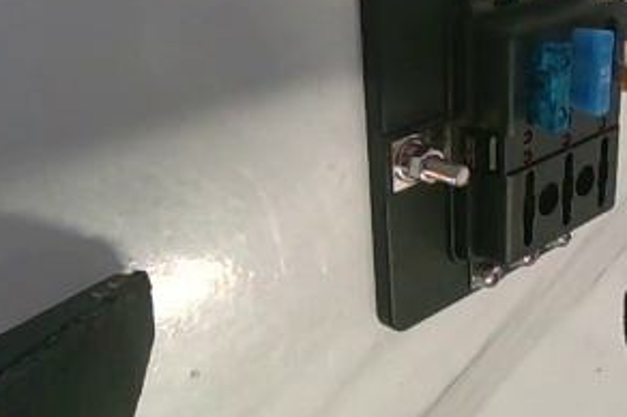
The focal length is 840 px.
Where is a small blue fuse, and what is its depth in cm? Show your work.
Location: (550, 72)
Edges: (548, 129), (552, 41)
Span in pixels = √((552 − 548)² + (129 − 41)²) = 88 px
Physical span ≈ 1.9 cm
Distance = focal length × physical span / span in pixels = 840 × 1.9 / 88 = 18.1 cm
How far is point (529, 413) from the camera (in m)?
0.26
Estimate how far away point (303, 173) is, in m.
0.17
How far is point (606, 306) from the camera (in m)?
0.28
